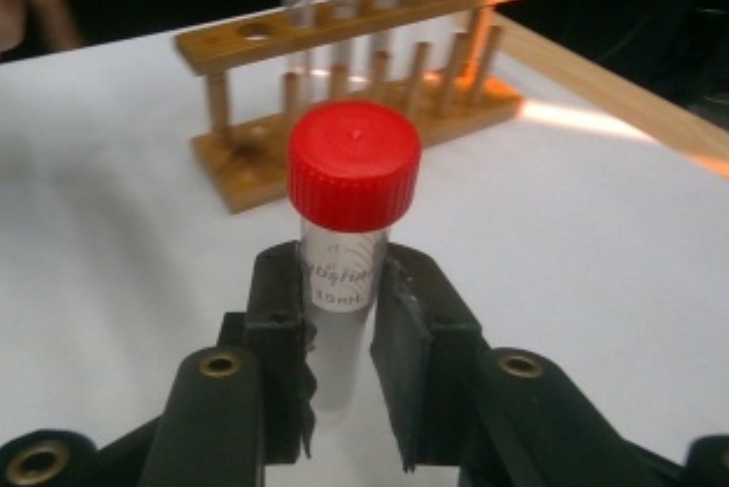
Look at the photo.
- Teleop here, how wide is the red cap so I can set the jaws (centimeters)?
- Roughly 1.5 centimetres
